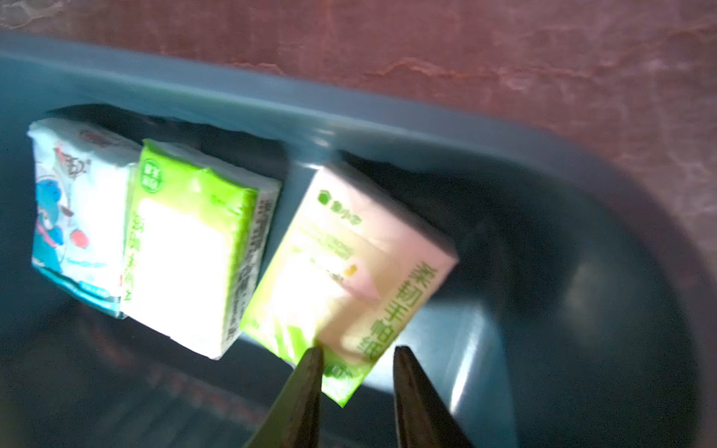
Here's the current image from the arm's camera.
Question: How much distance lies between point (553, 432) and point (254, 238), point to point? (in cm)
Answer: About 11.4 cm, straight-line.

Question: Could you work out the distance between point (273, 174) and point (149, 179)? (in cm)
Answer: About 4.6 cm.

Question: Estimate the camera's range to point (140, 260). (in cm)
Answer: About 10.3 cm.

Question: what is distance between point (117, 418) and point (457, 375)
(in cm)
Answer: It comes to 17.6 cm.

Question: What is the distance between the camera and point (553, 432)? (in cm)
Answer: It's roughly 7.1 cm from the lens.

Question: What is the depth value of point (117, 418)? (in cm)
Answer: The depth is 13.3 cm.

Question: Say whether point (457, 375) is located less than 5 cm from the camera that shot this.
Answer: no

